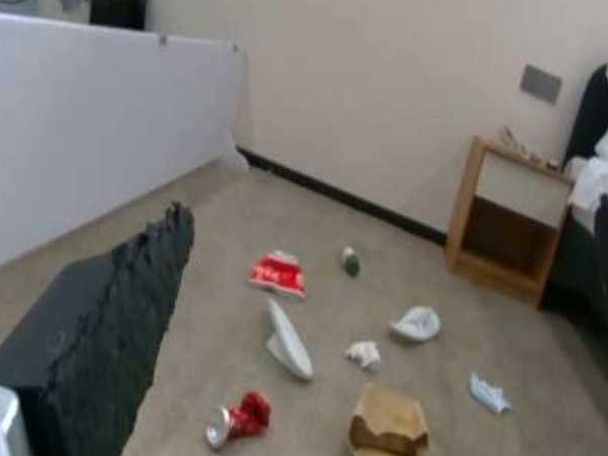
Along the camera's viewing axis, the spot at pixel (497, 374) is 142 centimeters out.
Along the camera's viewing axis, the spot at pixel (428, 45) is 221 centimeters out.
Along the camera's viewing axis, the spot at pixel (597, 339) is 190 centimeters out.
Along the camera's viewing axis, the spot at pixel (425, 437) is 93 centimeters out.
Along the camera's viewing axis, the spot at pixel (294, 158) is 241 centimeters out.
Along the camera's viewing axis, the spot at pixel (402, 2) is 220 centimeters out.
